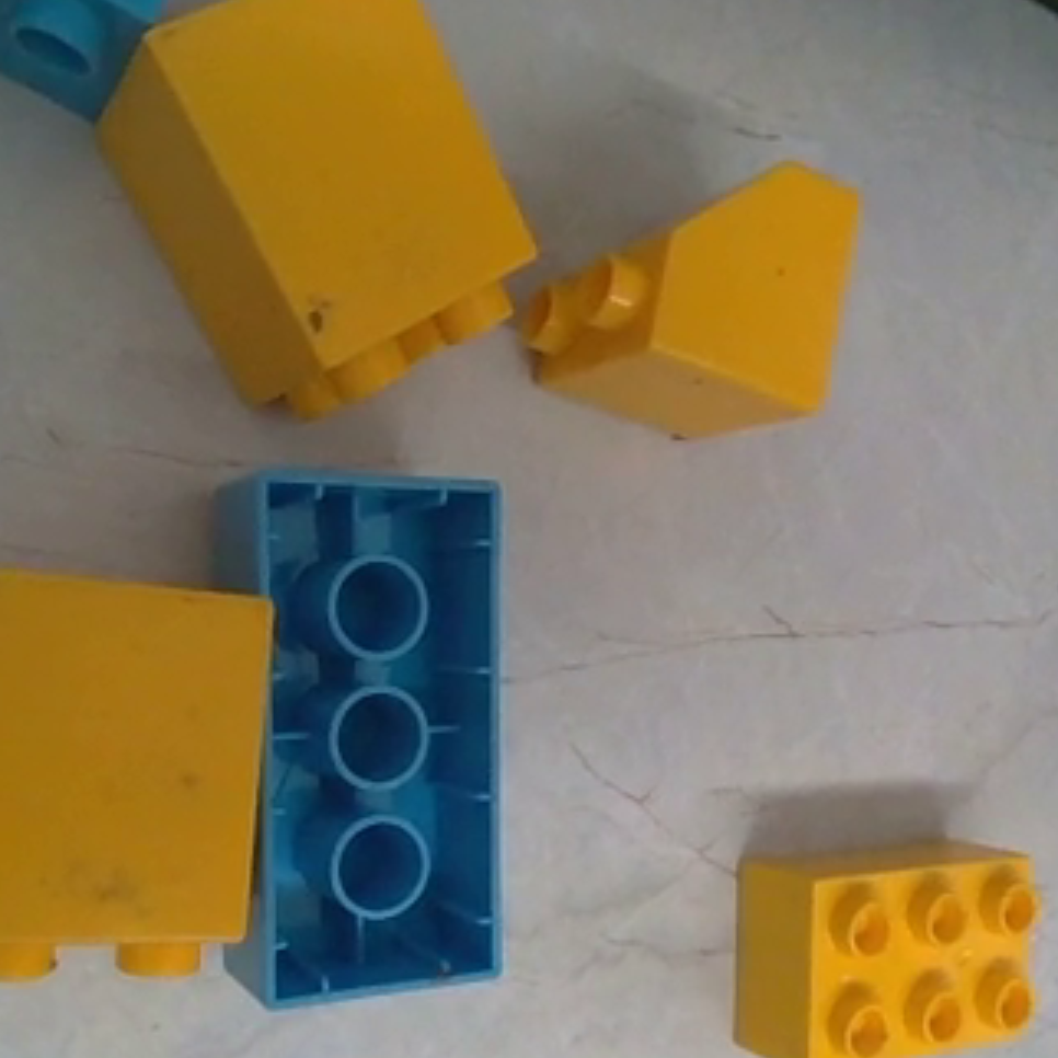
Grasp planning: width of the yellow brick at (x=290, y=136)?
about 4.1 cm
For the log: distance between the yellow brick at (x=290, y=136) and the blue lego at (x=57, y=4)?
about 2.6 cm
